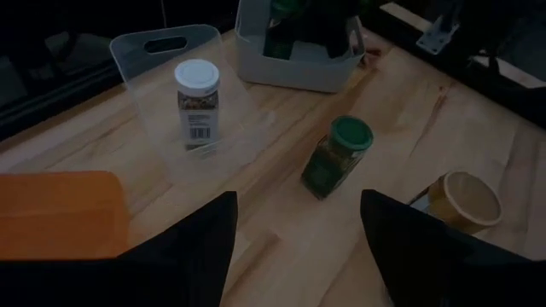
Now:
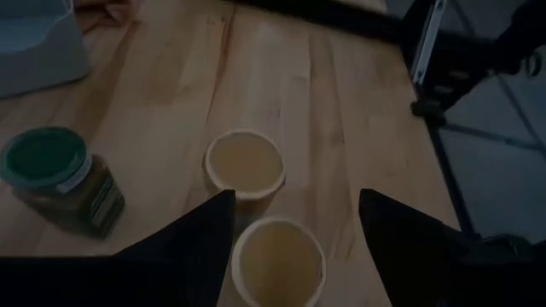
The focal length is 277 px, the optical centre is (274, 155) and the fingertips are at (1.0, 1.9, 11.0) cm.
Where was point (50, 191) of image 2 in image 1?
[344, 151]
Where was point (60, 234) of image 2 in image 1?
[297, 182]
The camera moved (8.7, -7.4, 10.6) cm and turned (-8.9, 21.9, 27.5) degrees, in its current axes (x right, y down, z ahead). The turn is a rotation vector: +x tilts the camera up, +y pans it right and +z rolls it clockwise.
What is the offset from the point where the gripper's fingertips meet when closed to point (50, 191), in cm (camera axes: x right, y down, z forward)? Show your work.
Match in image 1: (344, 151)
Lens distortion: small
Without the rotation = (344, 151) rotated by (8.9, -21.9, -27.5) degrees = (220, 102)
Shift in x = 220 - 50 = 170 px
Pixels from centre = 220 - 274 = -54 px
Depth = (focal length * move right - pixels from centre * move ahead) / shift = (277 * 8.7 - (-54) * 10.6) / 170 = (2409.9 - (-572.4)) / 170 = 2982.3 / 170 = 17.5 cm
Right of the camera: about -14.4 cm
Down from the camera: about 2.3 cm
From the fingertips = (right, down, depth) - fingertips = (-14.4, 2.3, 17.5) - (1.0, 1.9, 11.0) = (-15.4, 0.4, 6.5) cm
Would closing now pinch that exact spot? no
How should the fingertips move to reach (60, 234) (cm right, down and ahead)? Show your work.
Match in image 1: (297, 182)
Lens distortion: small
Without the rotation = (297, 182) rotated by (8.9, -21.9, -27.5) degrees = (193, 152)
Shift in x = 193 - 60 = 133 px
Pixels from centre = 193 - 274 = -81 px
Depth = (focal length * move right - pixels from centre * move ahead) / shift = (277 * 8.7 - (-81) * 10.6) / 133 = (2409.9 - (-858.6)) / 133 = 3268.5 / 133 = 24.6 cm
Right of the camera: about -19.3 cm
Down from the camera: about 7.0 cm
From the fingertips = (right, down, depth) - fingertips = (-19.3, 7.0, 24.6) - (1.0, 1.9, 11.0) = (-20.3, 5.1, 13.6) cm
Would closing now pinch that exact spot? no
